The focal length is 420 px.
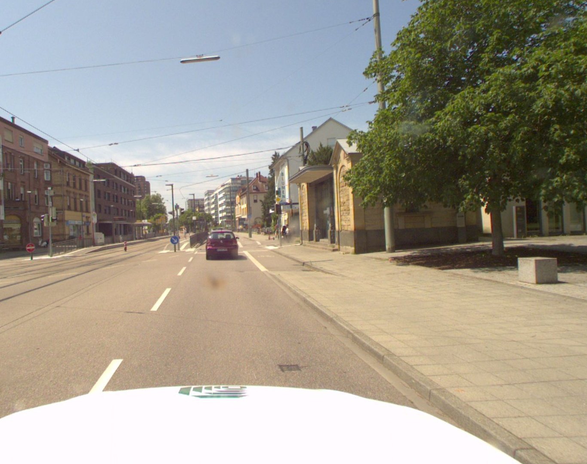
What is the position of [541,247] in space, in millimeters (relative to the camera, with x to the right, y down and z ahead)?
(8469, 533, 17054)

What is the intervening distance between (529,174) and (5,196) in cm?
4667

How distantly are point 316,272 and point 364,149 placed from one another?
4.15 meters

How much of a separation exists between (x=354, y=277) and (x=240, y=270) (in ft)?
14.8

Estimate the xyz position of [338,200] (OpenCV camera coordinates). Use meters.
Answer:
(2.03, -1.54, 21.89)

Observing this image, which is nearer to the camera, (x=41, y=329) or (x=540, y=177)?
(x=41, y=329)

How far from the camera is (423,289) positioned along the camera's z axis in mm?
9219

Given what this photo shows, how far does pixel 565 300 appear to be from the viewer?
7.72 meters

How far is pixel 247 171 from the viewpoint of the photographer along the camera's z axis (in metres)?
56.1

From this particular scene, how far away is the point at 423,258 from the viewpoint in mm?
15488

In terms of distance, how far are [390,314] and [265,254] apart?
655 inches

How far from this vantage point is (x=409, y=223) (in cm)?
2016

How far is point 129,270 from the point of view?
15.1 m

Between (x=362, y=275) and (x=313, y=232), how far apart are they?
16315 millimetres

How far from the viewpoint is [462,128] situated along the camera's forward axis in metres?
12.7

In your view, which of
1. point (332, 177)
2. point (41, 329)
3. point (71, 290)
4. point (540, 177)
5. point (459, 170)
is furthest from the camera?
point (332, 177)

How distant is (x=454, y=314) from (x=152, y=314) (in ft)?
15.5

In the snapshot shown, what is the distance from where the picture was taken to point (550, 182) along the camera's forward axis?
11.1 metres

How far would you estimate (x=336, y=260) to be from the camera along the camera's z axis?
17.1m

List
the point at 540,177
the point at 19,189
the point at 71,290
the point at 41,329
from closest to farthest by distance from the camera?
1. the point at 41,329
2. the point at 71,290
3. the point at 540,177
4. the point at 19,189

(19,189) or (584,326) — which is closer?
(584,326)

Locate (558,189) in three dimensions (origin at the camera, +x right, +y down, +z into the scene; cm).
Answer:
(599, -99, 1133)

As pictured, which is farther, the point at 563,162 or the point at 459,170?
the point at 459,170
